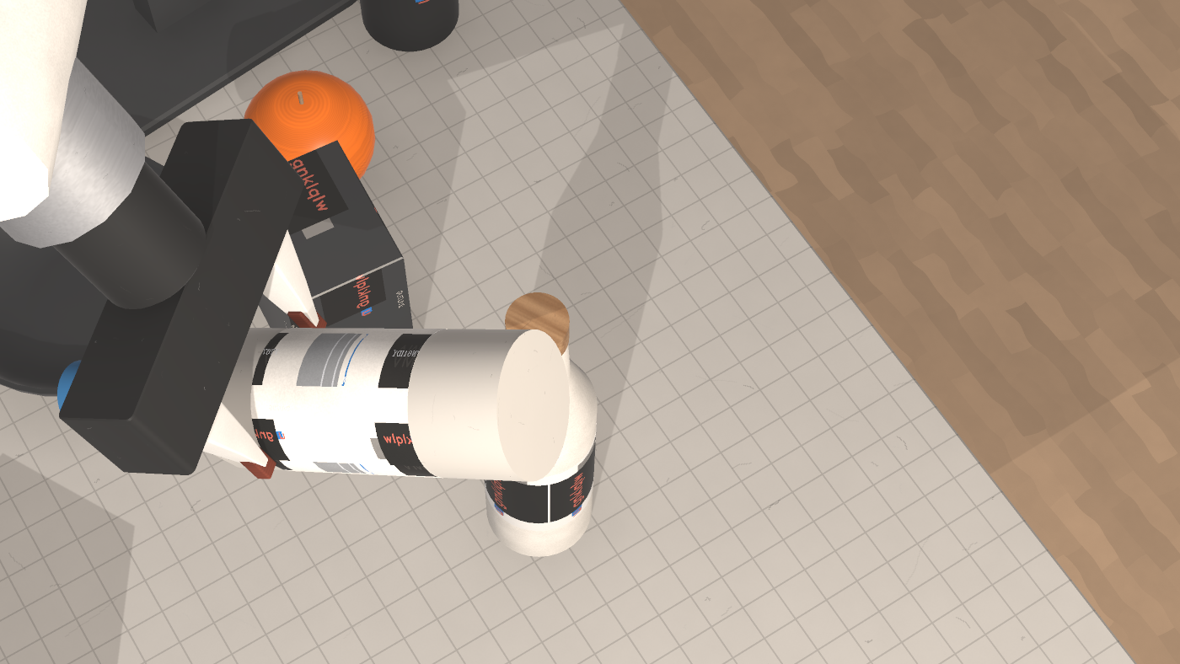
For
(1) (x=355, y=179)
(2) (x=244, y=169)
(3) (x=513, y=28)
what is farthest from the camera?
(3) (x=513, y=28)

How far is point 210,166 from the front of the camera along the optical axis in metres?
0.770

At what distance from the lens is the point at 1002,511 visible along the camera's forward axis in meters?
1.127

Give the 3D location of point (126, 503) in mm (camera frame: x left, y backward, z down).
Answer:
(263, -1119, 97)

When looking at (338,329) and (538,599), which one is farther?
(538,599)

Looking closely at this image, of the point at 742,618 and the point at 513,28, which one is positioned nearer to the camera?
the point at 742,618

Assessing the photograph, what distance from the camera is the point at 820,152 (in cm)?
197.8

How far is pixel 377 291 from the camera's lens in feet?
3.504

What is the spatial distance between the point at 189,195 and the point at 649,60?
0.547 meters

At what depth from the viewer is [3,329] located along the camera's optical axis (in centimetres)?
115.9

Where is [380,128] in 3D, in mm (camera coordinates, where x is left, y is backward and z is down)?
(131, -1236, -127)

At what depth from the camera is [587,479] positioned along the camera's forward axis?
1047 mm

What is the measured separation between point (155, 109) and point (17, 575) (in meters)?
0.306

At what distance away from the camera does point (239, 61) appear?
1.244 m

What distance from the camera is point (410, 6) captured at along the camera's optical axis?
1.213 metres

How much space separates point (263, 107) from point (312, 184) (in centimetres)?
11.1

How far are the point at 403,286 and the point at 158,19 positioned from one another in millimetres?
292

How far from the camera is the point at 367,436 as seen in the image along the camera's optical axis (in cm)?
78.1

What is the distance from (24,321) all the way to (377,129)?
0.802 ft

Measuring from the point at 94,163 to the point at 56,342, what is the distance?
0.507 m

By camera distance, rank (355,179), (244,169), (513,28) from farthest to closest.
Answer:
(513,28)
(355,179)
(244,169)

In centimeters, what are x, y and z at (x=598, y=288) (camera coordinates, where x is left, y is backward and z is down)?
(-0.5, -118.7, -2.6)

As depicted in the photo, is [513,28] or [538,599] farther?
[513,28]
